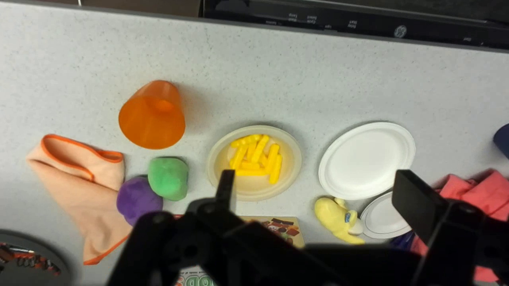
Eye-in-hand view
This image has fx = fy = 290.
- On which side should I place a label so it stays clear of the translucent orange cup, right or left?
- right
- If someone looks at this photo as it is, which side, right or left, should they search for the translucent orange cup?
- left
